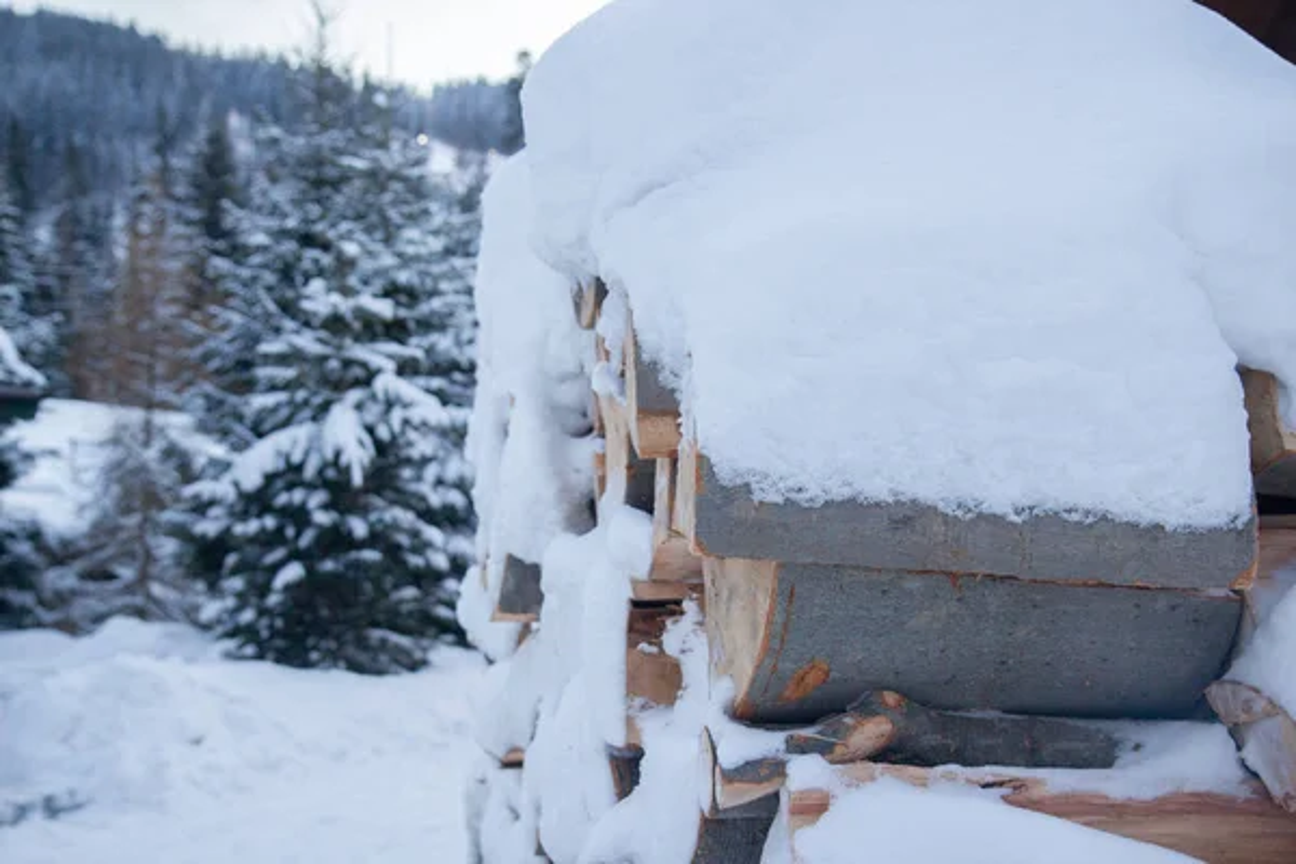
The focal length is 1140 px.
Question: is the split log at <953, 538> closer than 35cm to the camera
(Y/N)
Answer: N

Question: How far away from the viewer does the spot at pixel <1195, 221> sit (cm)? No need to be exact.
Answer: Estimated at 72cm.

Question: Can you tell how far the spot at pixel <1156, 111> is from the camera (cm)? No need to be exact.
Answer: About 76cm.

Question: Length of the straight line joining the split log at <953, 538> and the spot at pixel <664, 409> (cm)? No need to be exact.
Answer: Roughly 21cm in a straight line.

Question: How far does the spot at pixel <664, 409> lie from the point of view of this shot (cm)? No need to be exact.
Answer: It's 76cm away.

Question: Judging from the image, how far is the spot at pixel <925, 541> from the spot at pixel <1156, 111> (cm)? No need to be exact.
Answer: It comes to 34cm.

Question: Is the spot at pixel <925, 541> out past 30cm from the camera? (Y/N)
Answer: Y

